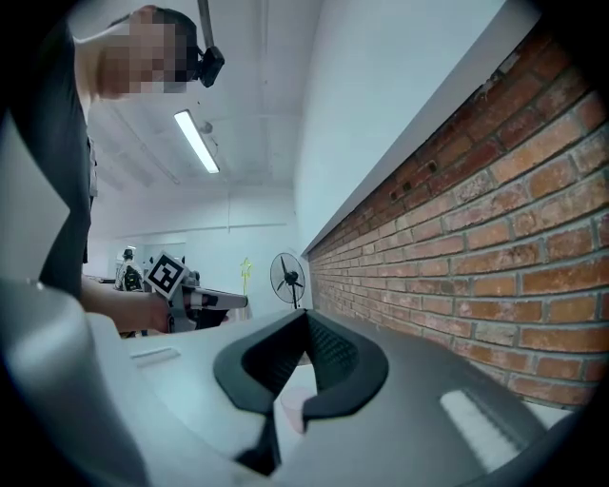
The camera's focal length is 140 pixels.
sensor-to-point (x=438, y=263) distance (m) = 0.33
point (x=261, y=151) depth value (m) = 2.17
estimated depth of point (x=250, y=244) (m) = 2.79
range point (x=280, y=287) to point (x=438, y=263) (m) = 2.19
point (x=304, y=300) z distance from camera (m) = 2.61
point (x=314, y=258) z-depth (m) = 2.15
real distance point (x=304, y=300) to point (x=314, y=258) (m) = 0.99
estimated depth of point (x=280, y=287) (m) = 2.25
